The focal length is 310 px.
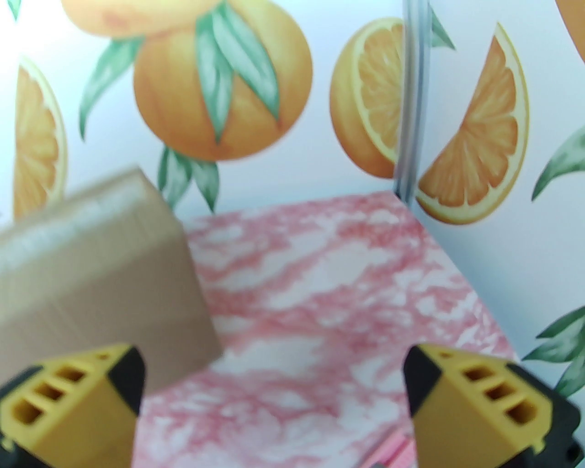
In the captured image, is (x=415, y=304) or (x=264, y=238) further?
(x=264, y=238)

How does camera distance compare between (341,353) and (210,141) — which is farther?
(210,141)

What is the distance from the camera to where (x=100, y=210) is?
201 millimetres

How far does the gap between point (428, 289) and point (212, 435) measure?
0.962 feet

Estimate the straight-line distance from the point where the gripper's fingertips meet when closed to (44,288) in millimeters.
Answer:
146

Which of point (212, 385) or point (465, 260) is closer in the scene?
point (212, 385)

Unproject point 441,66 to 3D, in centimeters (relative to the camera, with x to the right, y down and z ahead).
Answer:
(25.7, -23.5, 36.4)

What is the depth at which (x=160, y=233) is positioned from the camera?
0.19 metres

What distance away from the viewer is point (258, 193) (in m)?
0.52

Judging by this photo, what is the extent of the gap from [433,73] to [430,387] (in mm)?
473

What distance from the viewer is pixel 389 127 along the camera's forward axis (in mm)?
483

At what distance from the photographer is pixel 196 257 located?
40.9 centimetres

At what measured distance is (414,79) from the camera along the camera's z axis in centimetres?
41.5

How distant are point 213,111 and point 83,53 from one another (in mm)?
240

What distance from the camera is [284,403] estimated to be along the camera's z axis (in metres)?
0.23

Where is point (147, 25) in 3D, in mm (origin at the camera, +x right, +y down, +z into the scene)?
(-181, -277, 336)

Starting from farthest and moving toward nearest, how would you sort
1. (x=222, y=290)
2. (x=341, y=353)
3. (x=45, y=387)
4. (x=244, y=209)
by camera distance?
(x=244, y=209) > (x=222, y=290) > (x=341, y=353) > (x=45, y=387)

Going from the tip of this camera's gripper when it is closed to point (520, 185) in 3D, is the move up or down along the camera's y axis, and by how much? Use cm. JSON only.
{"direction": "up", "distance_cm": 9.0}

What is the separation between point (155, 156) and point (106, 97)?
131 mm

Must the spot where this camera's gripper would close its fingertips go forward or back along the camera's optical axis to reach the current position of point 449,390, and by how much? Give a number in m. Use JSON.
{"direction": "back", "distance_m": 0.029}

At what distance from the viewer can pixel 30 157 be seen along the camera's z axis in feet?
1.31

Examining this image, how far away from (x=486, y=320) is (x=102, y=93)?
61.5cm

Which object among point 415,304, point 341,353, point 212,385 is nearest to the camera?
point 212,385

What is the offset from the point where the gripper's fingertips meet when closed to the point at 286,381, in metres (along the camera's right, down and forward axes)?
(0.010, 0.103, 0.166)

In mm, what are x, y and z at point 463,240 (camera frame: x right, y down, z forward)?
(289, 31, 395)

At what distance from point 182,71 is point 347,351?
0.42 metres

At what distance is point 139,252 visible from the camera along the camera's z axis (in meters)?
0.18
